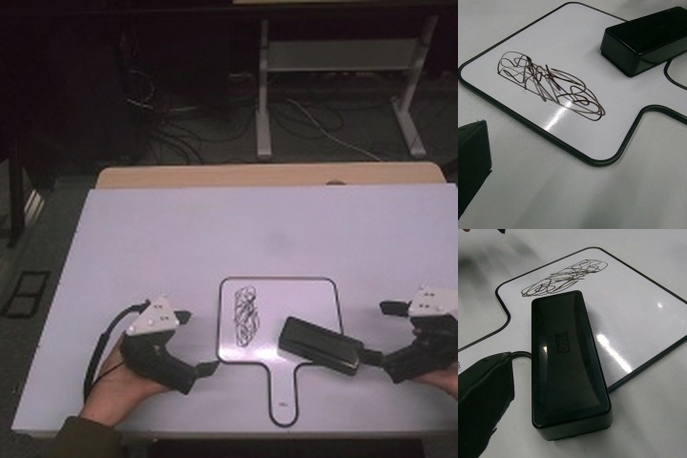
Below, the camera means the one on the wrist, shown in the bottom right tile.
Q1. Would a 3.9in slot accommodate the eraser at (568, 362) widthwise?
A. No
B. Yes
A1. B

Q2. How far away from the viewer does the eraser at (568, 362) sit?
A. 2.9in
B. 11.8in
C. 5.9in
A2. C

